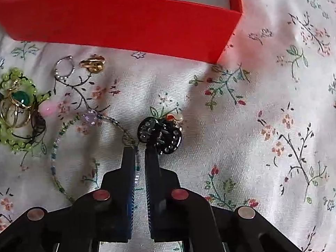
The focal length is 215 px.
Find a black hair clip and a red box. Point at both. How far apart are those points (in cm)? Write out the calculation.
Black hair clip: at (163, 133), depth: about 12.9 cm
Red box: at (114, 21), depth: about 12.5 cm
Gap in the image plane: about 7.5 cm
Depth gap = 12.9 - 12.5 = 0.4 cm
Distance = sqrt(gap in the image plane^2 + depth gap^2) = sqrt(7.5^2 + 0.4^2) = 7.5 cm
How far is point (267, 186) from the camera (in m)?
0.114
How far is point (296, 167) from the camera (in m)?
0.117
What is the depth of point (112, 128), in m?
0.138
